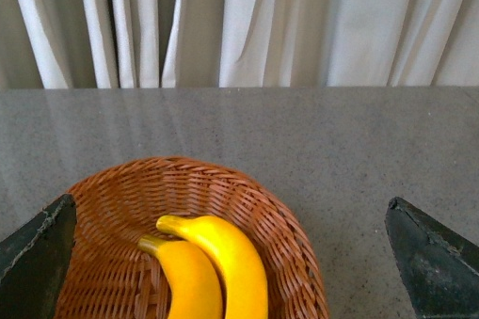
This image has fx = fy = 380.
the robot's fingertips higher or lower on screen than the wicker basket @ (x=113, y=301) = higher
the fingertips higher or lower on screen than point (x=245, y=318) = higher
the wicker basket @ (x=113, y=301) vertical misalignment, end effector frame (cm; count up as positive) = -21.8
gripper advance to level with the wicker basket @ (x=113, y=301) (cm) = 12.0
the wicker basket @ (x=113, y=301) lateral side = left
